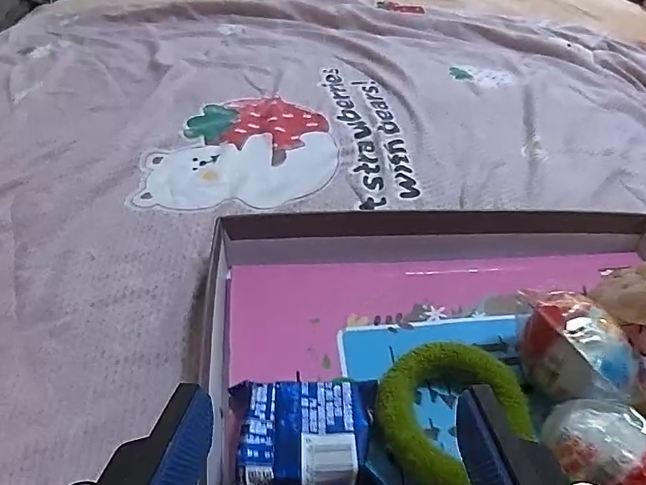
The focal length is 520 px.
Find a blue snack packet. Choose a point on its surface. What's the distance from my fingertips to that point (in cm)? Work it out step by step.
Where the fingertips would meet: pixel (338, 395), depth ≈ 13.1 cm
Blue snack packet: pixel (303, 440), depth ≈ 19.7 cm
Forward = object depth - fingertip depth = 19.7 - 13.1 = 6.6 cm
Right of the fingertips ≈ -1.4 cm
Down from the fingertips ≈ 3.7 cm
Straight-line distance = √(forward² + right² + down²) = √(6.6² + (-1.4)² + 3.7²) = 7.7 cm
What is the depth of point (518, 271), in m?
0.313
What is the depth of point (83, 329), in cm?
25.4
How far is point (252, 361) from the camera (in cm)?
25.4
